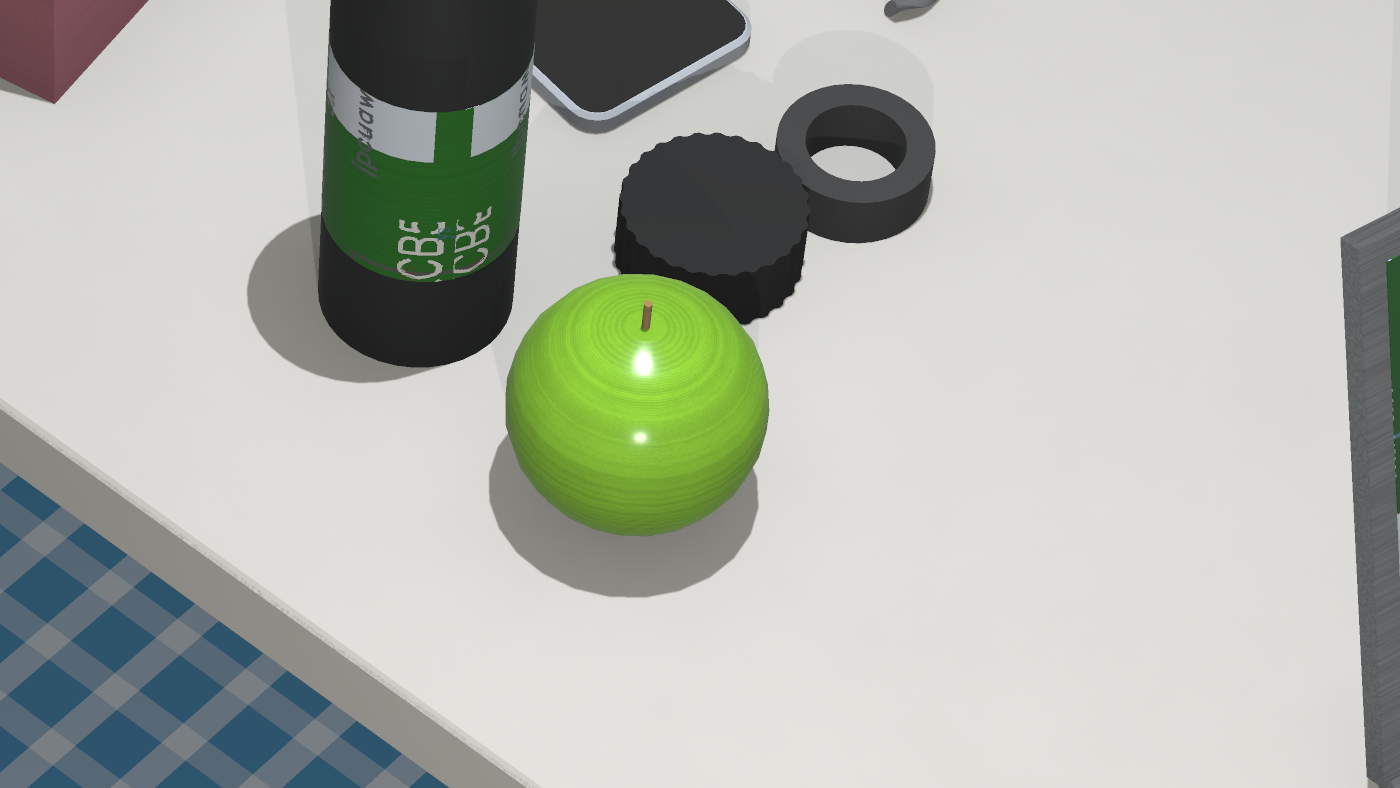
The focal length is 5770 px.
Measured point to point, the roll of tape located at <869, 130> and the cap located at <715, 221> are 8 centimetres apart.
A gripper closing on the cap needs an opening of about 6 centimetres.
